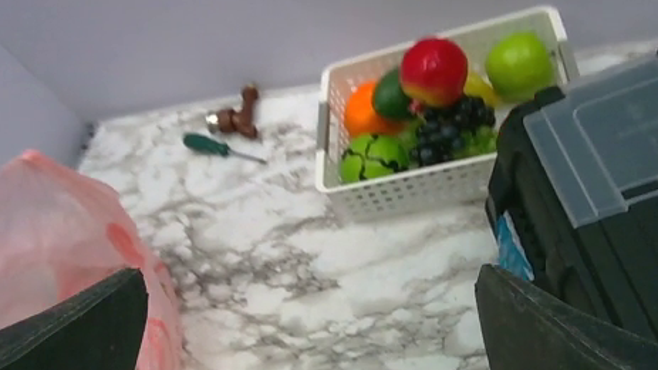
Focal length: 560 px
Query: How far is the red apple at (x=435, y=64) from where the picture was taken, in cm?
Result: 58.0
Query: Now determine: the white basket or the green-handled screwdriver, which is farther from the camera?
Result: green-handled screwdriver
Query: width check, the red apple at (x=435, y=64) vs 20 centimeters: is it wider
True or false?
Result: false
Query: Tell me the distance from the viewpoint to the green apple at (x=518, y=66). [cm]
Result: 63.9
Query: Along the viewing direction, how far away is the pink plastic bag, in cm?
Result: 60.3
